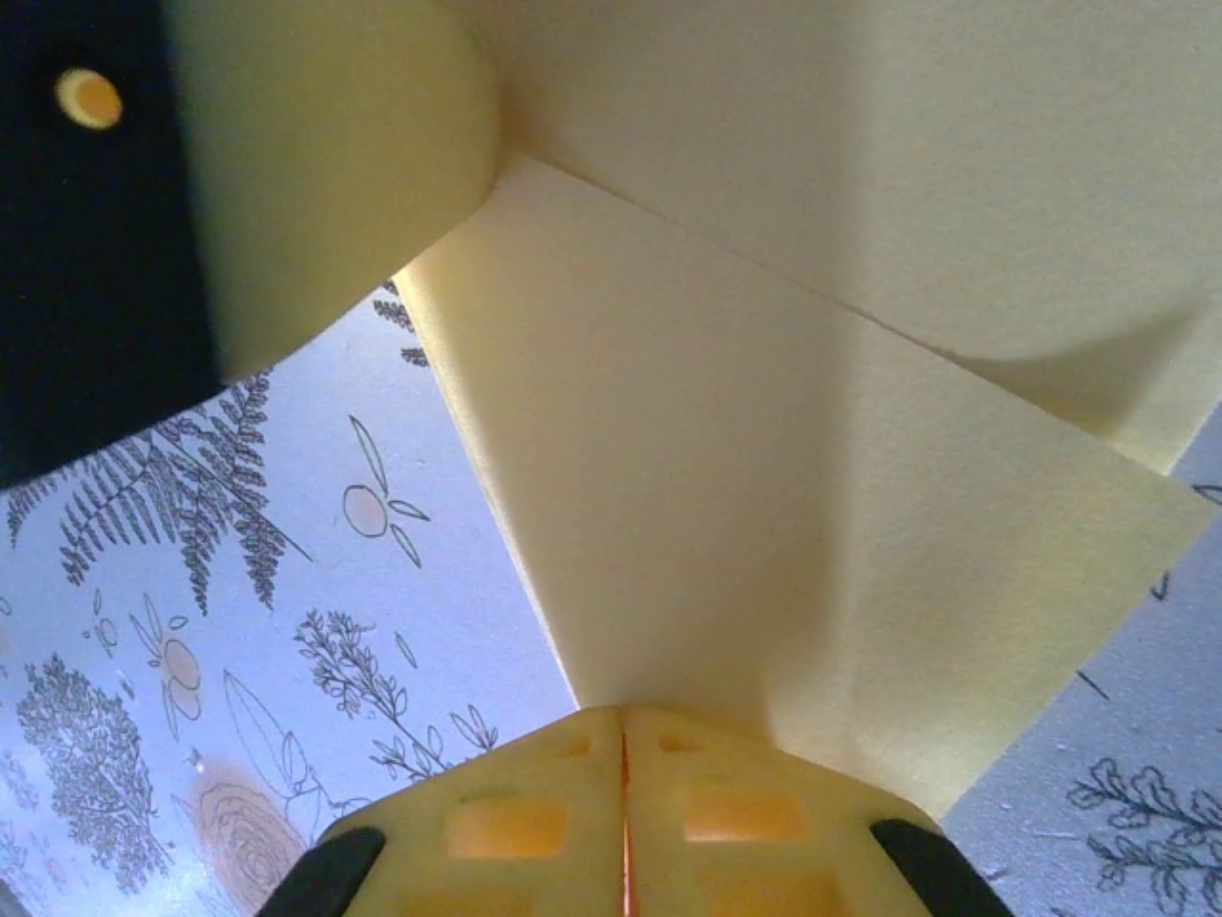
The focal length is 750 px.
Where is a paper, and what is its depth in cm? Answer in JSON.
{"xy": [791, 530], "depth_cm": 7.7}
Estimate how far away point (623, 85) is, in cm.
7.4
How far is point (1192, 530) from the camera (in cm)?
6.1
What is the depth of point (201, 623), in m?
0.14
